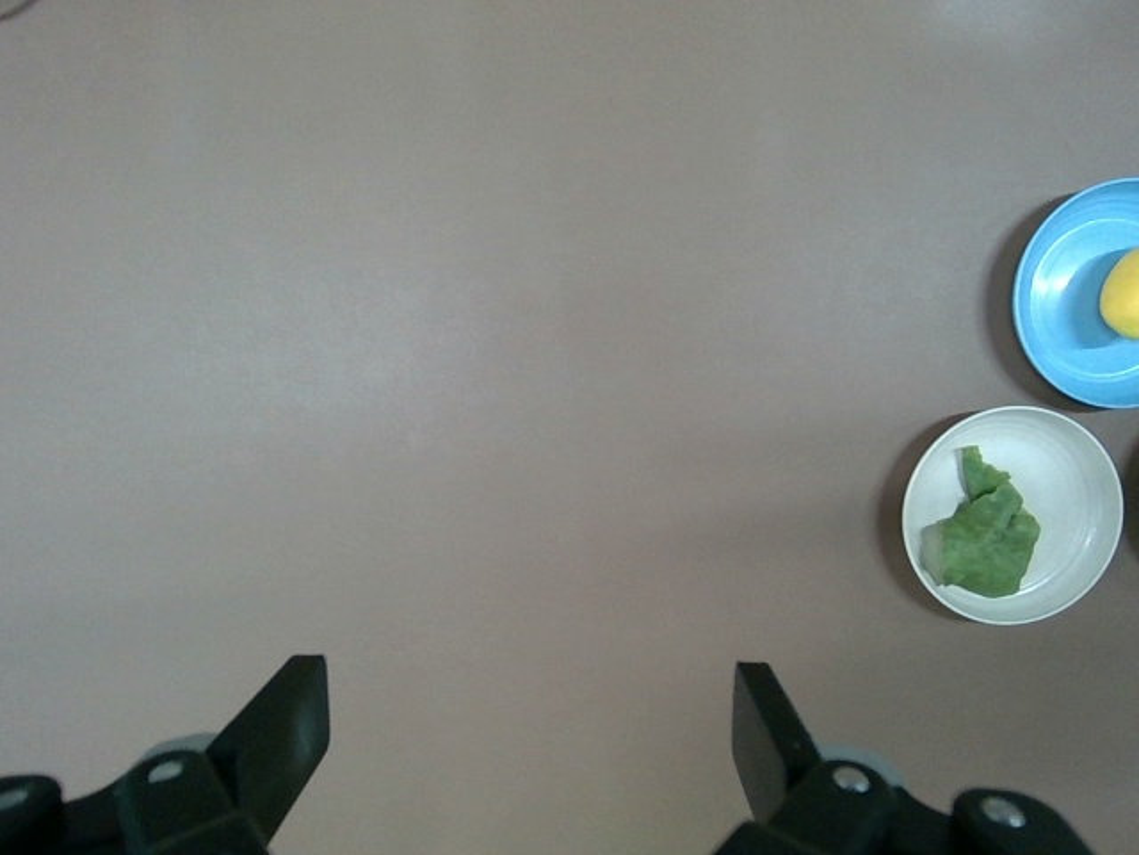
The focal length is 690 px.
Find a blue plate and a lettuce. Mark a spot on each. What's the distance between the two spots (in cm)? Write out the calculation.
Blue plate: pixel (1066, 309), depth ≈ 61.0 cm
Lettuce: pixel (983, 531), depth ≈ 61.6 cm
Offset in the image plane ≈ 21.2 cm
Depth offset = 61.6 - 61.0 = 0.6 cm
Total distance = √(offset in the image plane² + depth offset²) = √(21.2² + 0.6²) = 21.2 cm
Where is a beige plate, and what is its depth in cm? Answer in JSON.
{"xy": [1072, 478], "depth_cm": 62.2}
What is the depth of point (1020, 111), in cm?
60.6
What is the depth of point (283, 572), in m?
0.637
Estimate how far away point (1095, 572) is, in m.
0.616
